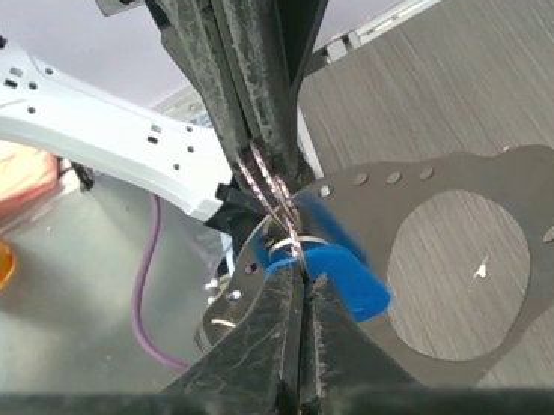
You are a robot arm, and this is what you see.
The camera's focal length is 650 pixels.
Input: Say the depth of the point at (200,304). Roughly is fine. Answer in a sentence.
Output: I'd say 671 mm.
Input: Is the point at (29,212) nearer the camera than the point at (491,263) is?
Output: no
Input: What distance separates the point at (26,127) from the camera? Roughly is fine. Answer in a sentence.
Output: I'd say 472 mm.
Input: Depth check: which is nearer the camera, the point at (270,185) or the point at (5,109)? Answer in a sentence.
Output: That's the point at (270,185).
